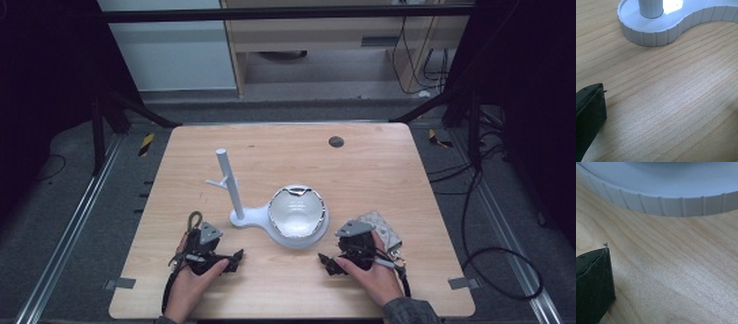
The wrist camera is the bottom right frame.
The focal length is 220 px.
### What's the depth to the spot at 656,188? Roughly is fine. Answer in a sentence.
The photo places the spot at 656,188 at a depth of 0.11 m.

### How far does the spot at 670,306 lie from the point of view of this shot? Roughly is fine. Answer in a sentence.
Seen from the camera, the spot at 670,306 lies at a depth of 0.09 m.

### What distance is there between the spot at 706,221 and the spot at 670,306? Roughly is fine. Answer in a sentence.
The straight-line distance between the spot at 706,221 and the spot at 670,306 is 0.05 m.

